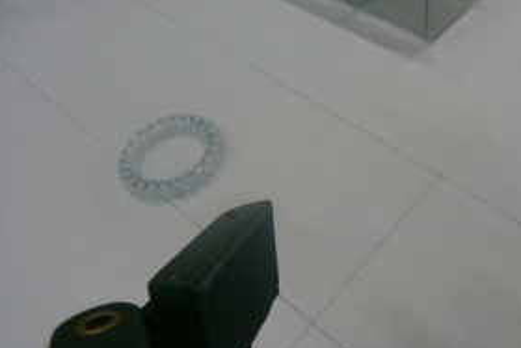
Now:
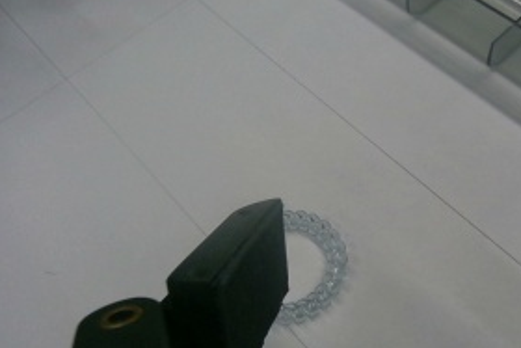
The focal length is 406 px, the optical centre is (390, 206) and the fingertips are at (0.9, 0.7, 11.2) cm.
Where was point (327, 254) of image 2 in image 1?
[208, 142]
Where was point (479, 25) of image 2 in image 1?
out of view
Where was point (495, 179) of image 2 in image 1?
[356, 82]
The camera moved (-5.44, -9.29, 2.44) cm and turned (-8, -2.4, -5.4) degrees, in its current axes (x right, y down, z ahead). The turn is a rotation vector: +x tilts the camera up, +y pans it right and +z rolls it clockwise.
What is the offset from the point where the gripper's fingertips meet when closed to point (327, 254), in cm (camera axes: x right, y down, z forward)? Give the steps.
In image 1: (208, 142)
Lens distortion: small
With the camera's turn undone = (208, 142) rotated by (8, 2.4, 5.4) degrees = (232, 67)
Disparity in y = 67 - 254 = -187 px
Pixels from centre = 67 - 206 = -139 px
Depth = (focal length * move down - pixels from centre * move ahead) / disparity = (406 * (-9.29) - (-139) * 2.44) / (-187) = (-3771.74 - (-339.16)) / (-187) = -3432.58 / (-187) = 18.4 cm
Right of the camera = (x - centre x) * depth / focal length = (327 - 390) * 18.4 / 406 = -2.9 cm
Down from the camera = (y - centre y) * depth / focal length = (254 - 206) * 18.4 / 406 = 2.2 cm
From the fingertips = (right, down, depth) - fingertips = (-2.9, 2.2, 18.4) - (0.9, 0.7, 11.2) = (-3.8, 1.5, 7.2) cm
Between the fingers? no
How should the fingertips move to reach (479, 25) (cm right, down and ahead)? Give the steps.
In image 1: out of view, so can't triangulate
Depth ~ 20.8 cm
Right of the camera = (x - centre x) * depth / focal length = (479 - 390) * 20.8 / 406 = 4.6 cm
Down from the camera = (y - centre y) * depth / focal length = (25 - 206) * 20.8 / 406 = -9.3 cm
From the fingertips = (right, down, depth) - fingertips = (4.6, -9.3, 20.8) - (0.9, 0.7, 11.2) = (3.7, -10.0, 9.6) cm
Between the fingers? no
